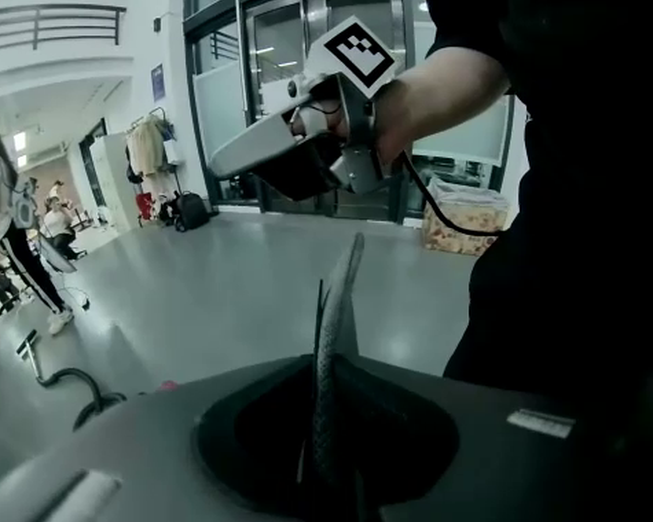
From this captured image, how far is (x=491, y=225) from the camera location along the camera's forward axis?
1.37 m

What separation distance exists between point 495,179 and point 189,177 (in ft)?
11.57

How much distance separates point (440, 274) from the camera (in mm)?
1371

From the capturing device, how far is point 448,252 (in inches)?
62.82

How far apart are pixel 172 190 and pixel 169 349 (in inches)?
94.61

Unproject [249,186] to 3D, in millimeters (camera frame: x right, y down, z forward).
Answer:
(-1029, -1005, 2575)

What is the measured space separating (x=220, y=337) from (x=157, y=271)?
1.07 m

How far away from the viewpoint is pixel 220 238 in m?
1.97

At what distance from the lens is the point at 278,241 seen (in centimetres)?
186.3

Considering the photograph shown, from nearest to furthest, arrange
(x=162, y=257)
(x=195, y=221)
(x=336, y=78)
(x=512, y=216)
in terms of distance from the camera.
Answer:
1. (x=336, y=78)
2. (x=512, y=216)
3. (x=162, y=257)
4. (x=195, y=221)

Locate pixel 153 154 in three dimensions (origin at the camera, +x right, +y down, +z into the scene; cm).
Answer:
(-191.9, -118.0, 172.7)

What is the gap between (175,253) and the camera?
173.7cm

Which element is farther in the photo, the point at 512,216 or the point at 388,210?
the point at 388,210

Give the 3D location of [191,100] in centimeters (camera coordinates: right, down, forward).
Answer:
(-170.6, -203.9, 193.6)

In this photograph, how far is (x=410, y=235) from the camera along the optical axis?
1.86 m

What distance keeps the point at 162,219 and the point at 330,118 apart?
121.70 inches

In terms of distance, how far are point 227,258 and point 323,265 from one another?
0.82 metres

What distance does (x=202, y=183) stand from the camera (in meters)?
2.48

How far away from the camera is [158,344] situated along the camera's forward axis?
897mm

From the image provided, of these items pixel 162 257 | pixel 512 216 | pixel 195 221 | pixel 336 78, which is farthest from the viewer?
pixel 195 221

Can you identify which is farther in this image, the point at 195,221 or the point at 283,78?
the point at 195,221

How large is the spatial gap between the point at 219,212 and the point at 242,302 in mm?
2008

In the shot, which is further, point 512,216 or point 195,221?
point 195,221
